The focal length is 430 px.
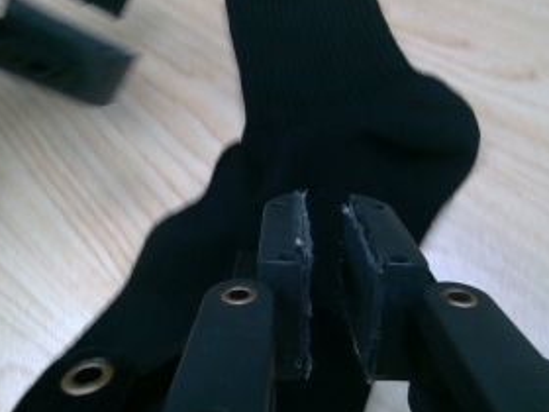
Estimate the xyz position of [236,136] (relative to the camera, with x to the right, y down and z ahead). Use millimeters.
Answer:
(-16, -29, 180)

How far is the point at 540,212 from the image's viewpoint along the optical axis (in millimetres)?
146

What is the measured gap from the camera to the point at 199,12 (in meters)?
0.230

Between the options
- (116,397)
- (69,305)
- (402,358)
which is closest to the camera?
(116,397)

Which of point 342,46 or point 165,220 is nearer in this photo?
point 165,220

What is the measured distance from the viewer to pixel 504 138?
0.164m

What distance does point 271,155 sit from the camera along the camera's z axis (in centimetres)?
17.2

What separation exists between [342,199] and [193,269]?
0.195 feet

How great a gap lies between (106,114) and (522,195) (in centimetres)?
17.6

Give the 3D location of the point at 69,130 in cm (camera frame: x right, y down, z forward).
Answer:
(-9.1, -3.4, 19.4)

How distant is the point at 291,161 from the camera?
16.9 cm

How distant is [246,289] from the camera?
73 millimetres

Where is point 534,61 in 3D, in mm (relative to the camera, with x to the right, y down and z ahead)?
(114, -64, 184)

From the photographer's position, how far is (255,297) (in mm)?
71

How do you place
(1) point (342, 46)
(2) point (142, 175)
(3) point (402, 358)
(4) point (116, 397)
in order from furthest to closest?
(1) point (342, 46) → (2) point (142, 175) → (3) point (402, 358) → (4) point (116, 397)

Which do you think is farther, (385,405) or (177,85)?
(177,85)

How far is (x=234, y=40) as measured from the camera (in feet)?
0.700

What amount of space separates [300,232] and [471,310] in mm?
35

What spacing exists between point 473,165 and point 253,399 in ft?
0.455

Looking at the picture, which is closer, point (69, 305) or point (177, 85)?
point (69, 305)

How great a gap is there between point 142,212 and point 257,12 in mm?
123

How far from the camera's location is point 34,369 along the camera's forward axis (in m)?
0.138

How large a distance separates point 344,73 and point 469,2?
0.081 meters
